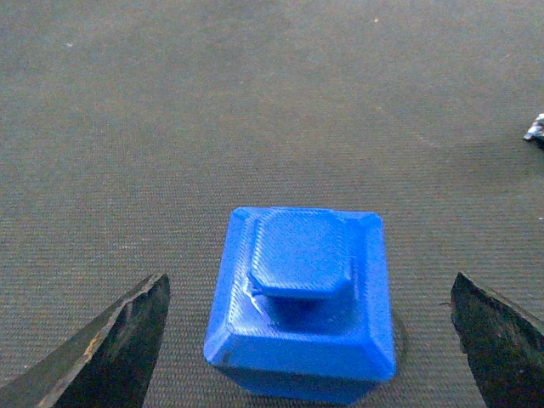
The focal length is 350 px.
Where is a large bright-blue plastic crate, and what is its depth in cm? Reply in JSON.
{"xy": [301, 327], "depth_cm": 7.9}
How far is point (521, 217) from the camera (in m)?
0.179
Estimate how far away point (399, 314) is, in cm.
15.4
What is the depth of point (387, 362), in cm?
7.6
